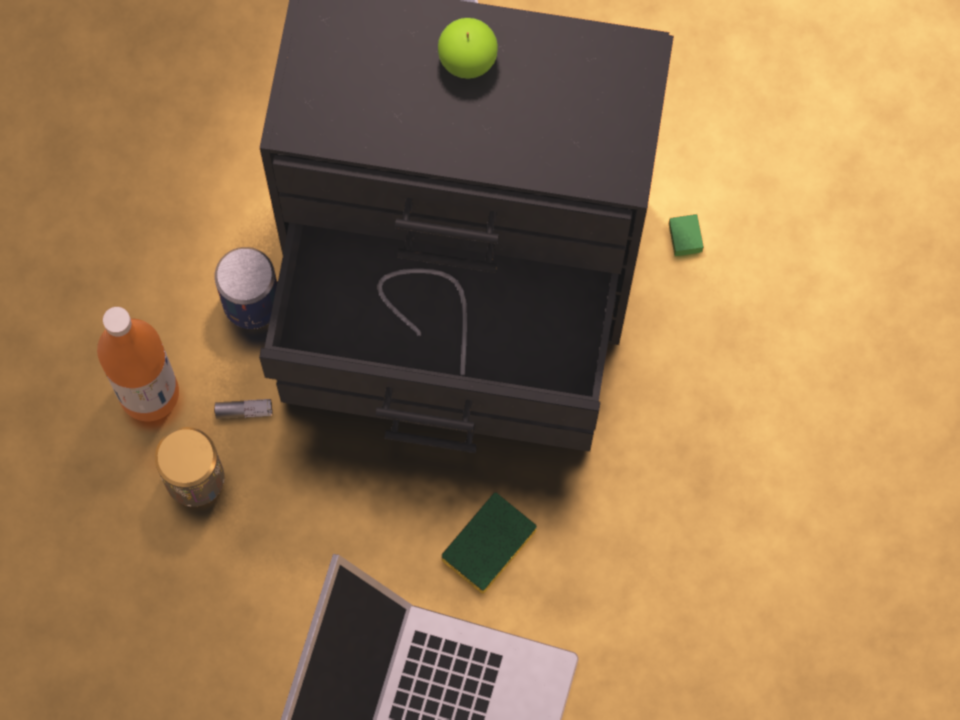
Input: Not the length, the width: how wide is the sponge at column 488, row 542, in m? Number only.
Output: 0.07
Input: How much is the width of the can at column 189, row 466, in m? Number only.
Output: 0.07
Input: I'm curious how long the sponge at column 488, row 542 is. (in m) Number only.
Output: 0.11
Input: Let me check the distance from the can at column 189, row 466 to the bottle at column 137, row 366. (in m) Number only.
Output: 0.15
